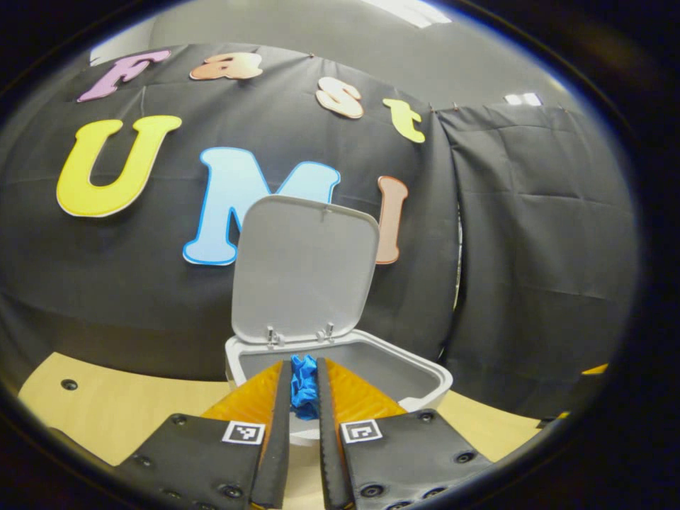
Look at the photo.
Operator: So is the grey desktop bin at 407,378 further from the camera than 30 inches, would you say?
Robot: no
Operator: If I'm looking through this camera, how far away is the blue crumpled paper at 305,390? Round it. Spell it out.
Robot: four inches
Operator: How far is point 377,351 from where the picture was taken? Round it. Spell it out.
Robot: thirteen inches
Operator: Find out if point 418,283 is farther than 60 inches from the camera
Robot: no
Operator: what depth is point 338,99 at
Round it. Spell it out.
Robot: twenty-seven inches
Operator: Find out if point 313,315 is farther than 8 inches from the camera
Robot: yes
